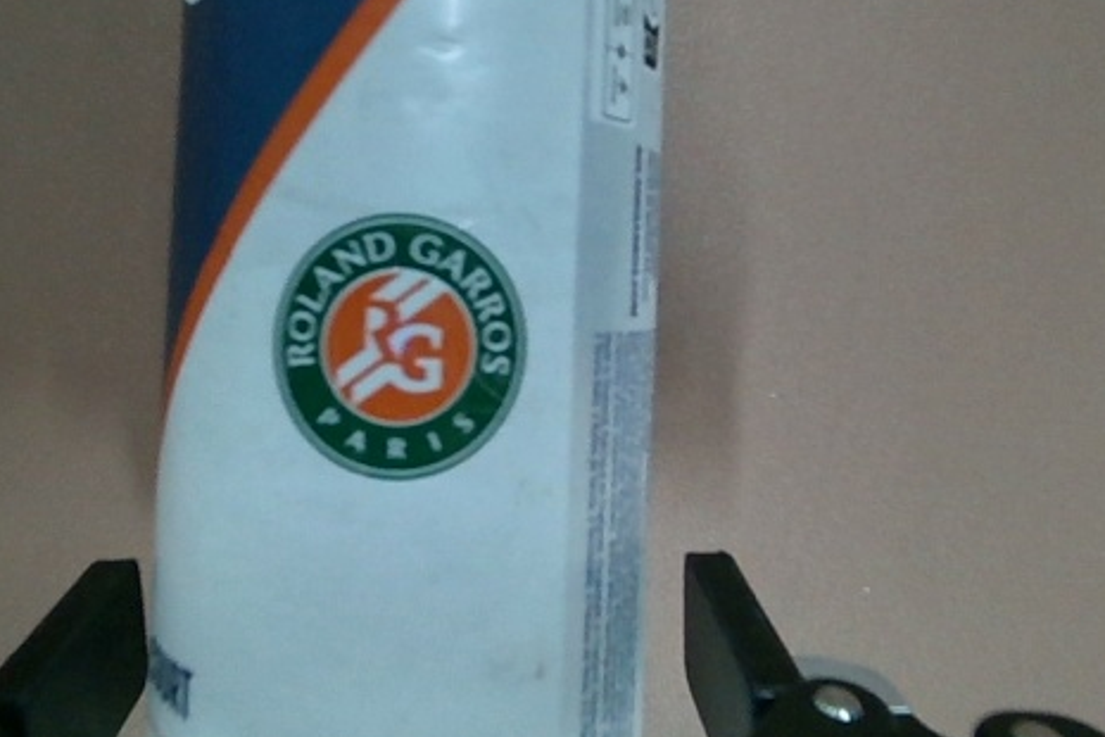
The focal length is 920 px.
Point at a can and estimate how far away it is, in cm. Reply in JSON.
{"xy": [400, 574], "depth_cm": 11.0}
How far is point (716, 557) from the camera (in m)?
0.145
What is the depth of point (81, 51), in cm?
18.8
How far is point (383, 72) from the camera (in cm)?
11.0
